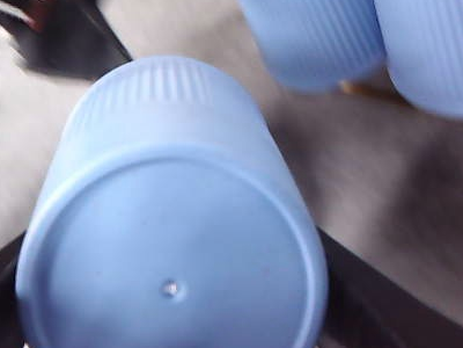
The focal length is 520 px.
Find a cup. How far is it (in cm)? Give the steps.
Location: (173, 265)
Endpoints: (29, 229), (315, 229)
Apparent size = 315 − 29 = 286 px
Real size ≈ 4.9 cm
Depth = focal length × real size / apparent size = 520 × 4.9 / 286 = 8.9 cm
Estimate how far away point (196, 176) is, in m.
0.088
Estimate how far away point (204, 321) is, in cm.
9.4
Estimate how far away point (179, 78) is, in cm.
12.0
